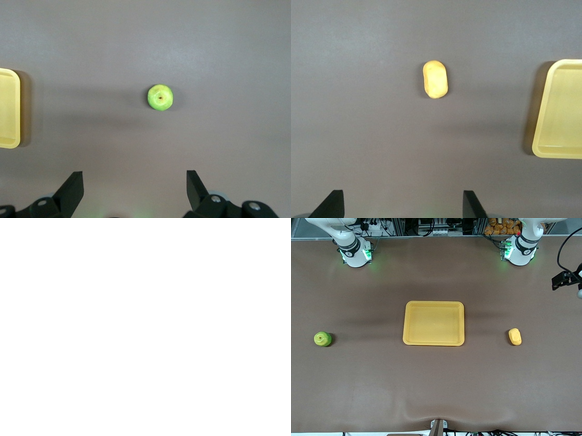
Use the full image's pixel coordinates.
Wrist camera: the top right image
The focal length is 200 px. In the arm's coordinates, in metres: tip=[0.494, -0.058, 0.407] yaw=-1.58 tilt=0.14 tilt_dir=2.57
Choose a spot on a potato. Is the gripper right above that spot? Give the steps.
Potato: pixel (435, 79)
Going straight down, the gripper lands at: (423, 118)
Gap right in the image ≈ 0.031 m
Gap up in the image ≈ 0.106 m
Image right, in the arm's axes = (cos(yaw), sin(yaw)) = (cos(-1.58), sin(-1.58)) = (-0.009, -1.000)
Image up, in the arm's axes = (-sin(yaw), cos(yaw)) = (1.000, -0.009)
Move = gap right × image right + gap up × image up = 0.031 × (-0.009, -1.000) + 0.106 × (1.000, -0.009) = (0.106, -0.032) m
New position = tip + move = (0.494, -0.058) + (0.106, -0.032) = (0.600, -0.090) m
Distance to move = √(0.106² + (-0.032)²) = 0.111 m
Lined up (within 0.02 m)? 0.111 ≥ 0.02, so no
